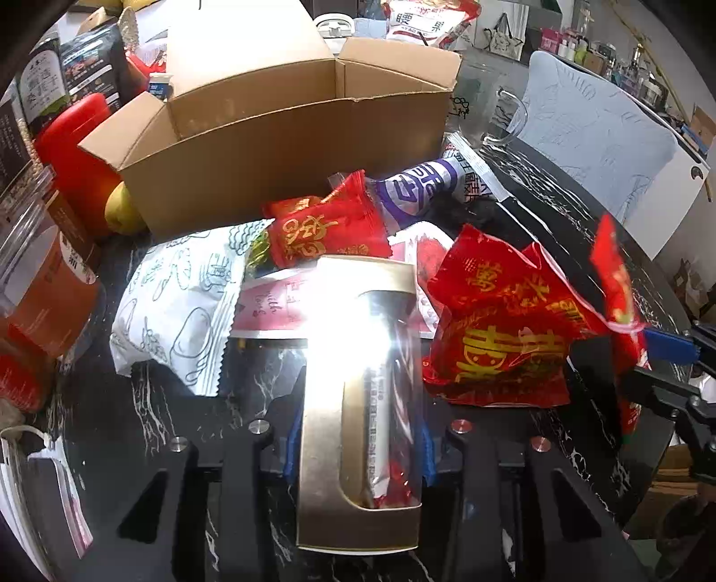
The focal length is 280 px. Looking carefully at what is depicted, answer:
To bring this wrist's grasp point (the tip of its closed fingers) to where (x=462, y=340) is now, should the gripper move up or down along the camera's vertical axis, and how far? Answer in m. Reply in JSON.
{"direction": "up", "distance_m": 0.019}

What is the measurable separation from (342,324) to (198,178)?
125 mm

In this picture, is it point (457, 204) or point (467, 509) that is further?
point (457, 204)

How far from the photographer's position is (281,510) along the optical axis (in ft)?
0.307

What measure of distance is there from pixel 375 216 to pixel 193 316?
0.348 ft

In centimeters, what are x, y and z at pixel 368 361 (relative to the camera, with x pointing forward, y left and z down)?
(8.3, -0.3, 1.8)

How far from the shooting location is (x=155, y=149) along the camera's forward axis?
0.548 ft

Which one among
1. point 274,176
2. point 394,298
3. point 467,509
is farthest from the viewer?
point 274,176

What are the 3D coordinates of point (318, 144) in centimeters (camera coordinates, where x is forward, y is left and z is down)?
(14.6, 2.3, -9.6)

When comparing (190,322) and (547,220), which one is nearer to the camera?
(190,322)

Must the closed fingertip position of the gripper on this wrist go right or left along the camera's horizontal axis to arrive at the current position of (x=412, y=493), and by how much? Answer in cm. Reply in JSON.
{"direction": "right", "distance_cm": 1.7}

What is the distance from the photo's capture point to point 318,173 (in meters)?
0.166

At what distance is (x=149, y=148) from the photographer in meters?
0.152

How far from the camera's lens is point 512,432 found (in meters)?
0.111

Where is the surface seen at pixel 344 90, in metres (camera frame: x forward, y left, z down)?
(0.290, 0.017, -0.287)

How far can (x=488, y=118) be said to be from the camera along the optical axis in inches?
8.72

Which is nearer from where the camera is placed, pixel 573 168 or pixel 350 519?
pixel 350 519

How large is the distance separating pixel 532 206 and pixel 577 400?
0.599 feet

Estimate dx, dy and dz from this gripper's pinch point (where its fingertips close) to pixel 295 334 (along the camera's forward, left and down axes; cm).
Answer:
(0.6, 3.1, -1.9)

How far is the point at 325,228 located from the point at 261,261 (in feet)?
0.139

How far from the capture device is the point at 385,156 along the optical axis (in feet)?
0.581

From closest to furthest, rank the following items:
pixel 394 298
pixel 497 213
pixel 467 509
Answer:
pixel 467 509, pixel 394 298, pixel 497 213

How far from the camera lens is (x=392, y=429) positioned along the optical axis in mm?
76

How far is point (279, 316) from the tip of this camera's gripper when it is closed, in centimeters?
4.9

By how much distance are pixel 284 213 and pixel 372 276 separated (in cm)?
8.2

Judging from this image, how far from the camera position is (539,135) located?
1.574ft

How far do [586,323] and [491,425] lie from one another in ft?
0.218
